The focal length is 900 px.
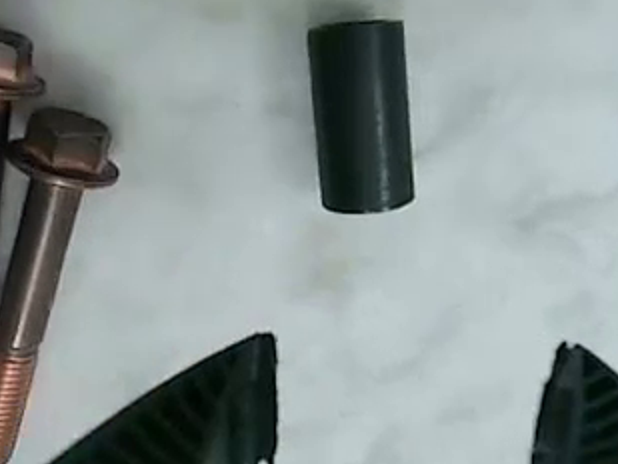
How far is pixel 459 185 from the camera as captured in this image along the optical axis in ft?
0.596

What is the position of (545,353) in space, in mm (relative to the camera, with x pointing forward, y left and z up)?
(194, -51, -26)

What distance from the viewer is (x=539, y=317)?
0.192 metres

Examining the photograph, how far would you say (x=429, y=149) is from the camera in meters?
0.179

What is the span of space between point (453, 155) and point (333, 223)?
0.091 feet

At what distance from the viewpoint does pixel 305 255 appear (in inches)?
7.22

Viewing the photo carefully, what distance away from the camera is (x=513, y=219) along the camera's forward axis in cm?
18.5

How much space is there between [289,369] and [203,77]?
0.208 ft

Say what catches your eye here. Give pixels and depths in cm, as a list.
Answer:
- lone black sleeve [363, 117]: 16.0 cm

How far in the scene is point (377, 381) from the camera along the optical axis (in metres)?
0.193

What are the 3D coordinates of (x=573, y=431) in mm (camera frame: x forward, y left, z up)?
(105, -31, -23)

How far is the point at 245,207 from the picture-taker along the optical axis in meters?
0.180

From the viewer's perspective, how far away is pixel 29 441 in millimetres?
190

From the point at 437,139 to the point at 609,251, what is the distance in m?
0.045

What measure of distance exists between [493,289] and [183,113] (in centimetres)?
7.4
